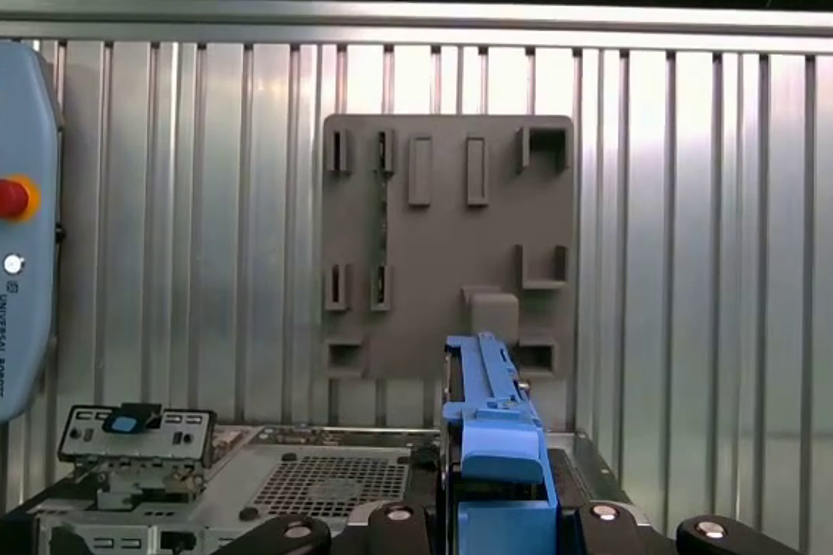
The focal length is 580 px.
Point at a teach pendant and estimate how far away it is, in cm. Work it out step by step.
Position in the image: (11, 249)
Endpoints: (22, 43), (22, 411)
Apparent size = 411 - 43 = 368 px
Actual size ~ 28.6 cm
Depth = focal length * actual size / apparent size = 580 * 28.6 / 368 = 45.1 cm
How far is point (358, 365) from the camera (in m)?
0.454
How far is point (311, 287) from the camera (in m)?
0.487
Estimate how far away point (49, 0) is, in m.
0.485
